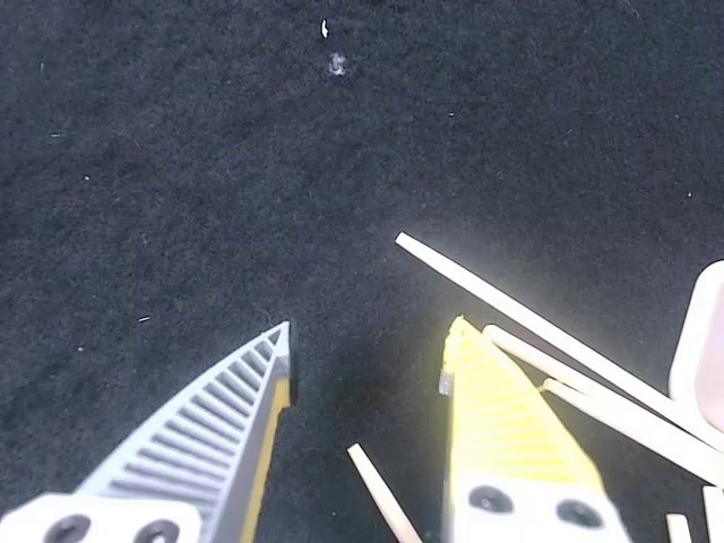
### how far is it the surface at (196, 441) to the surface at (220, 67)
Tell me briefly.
Roughly 150 millimeters.

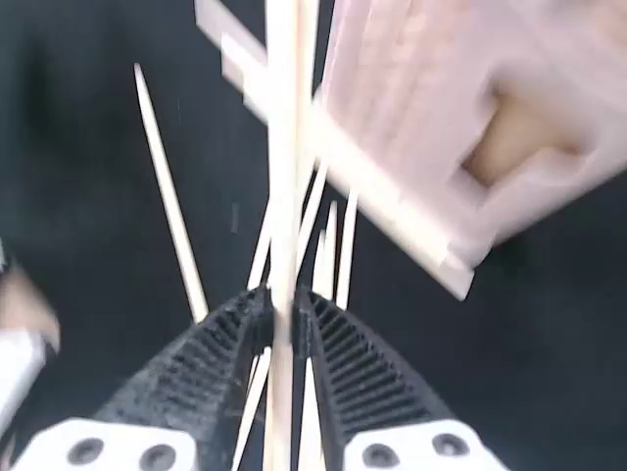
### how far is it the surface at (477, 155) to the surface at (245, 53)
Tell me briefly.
Roughly 173 millimeters.

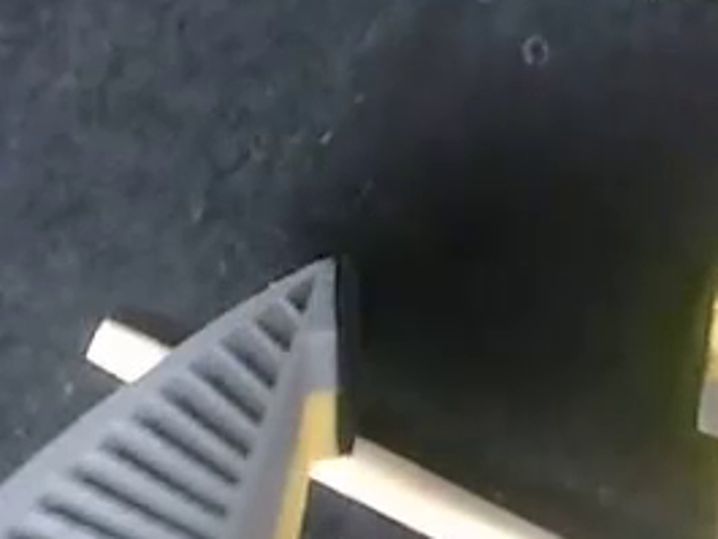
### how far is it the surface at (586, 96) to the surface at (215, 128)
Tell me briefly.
Roughly 31 millimeters.

